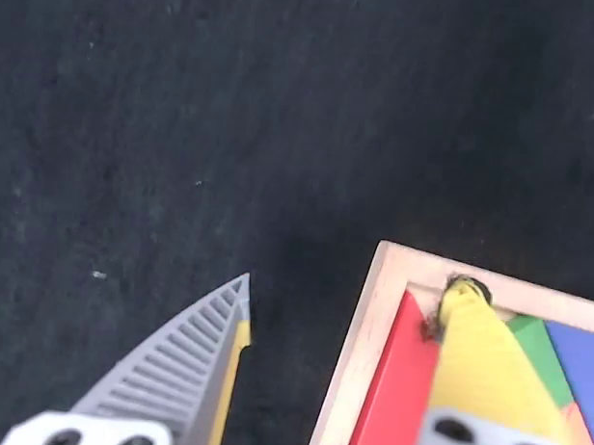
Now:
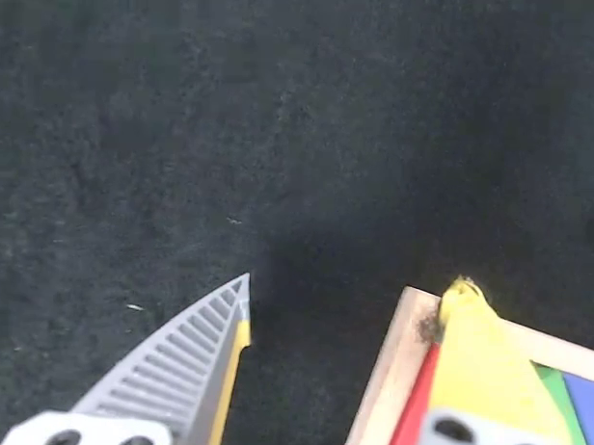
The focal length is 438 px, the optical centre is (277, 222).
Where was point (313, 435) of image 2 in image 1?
[296, 393]
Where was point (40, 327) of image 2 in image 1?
[4, 299]
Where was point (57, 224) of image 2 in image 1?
[9, 193]
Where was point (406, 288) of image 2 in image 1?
[381, 242]
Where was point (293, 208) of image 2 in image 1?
[259, 162]
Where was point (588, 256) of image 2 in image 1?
[579, 196]
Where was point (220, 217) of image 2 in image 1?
[182, 176]
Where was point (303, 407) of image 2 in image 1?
[283, 366]
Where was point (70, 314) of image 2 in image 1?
[33, 284]
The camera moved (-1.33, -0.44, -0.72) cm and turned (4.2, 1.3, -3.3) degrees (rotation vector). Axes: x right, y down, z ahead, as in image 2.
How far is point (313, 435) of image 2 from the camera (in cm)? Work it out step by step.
Match in image 1: (296, 393)
Lens distortion: small
Without the rotation = (296, 393) rotated by (-4.2, -1.3, 3.3) degrees = (275, 432)
Disparity in x = 275 - 313 = -38 px
Pixels from centre = 275 - 277 = -2 px
Depth = (focal length · move right - pixels from centre · move ahead) / disparity = (438 · (-1.33) - (-2) · (-0.72)) / (-38) = (-582.54 - 1.44) / (-38) = -583.98 / (-38) = 15.4 cm
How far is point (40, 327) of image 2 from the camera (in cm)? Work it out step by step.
Match in image 1: (4, 299)
Lens distortion: small
Without the rotation = (4, 299) rotated by (-4.2, -1.3, 3.3) degrees = (-19, 317)
Disparity in x = -19 - 40 = -59 px
Pixels from centre = -19 - 277 = -296 px
Depth = (focal length · move right - pixels from centre · move ahead) / disparity = (438 · (-1.33) - (-296) · (-0.72)) / (-59) = (-582.54 - 213.12) / (-59) = -795.66 / (-59) = 13.5 cm
